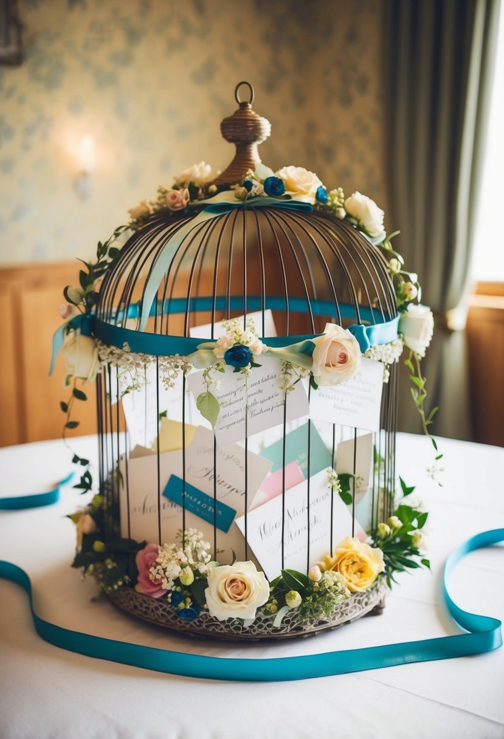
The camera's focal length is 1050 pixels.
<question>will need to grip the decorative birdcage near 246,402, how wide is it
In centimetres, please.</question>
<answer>26.8 centimetres</answer>
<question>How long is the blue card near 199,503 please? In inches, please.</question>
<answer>2.7 inches</answer>
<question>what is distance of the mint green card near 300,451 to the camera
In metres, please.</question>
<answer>0.987 metres</answer>
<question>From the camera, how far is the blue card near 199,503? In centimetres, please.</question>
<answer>94.3 centimetres</answer>
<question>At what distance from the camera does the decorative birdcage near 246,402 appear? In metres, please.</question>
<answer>0.895 metres</answer>
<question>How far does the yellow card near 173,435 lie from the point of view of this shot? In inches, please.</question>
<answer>39.8 inches</answer>
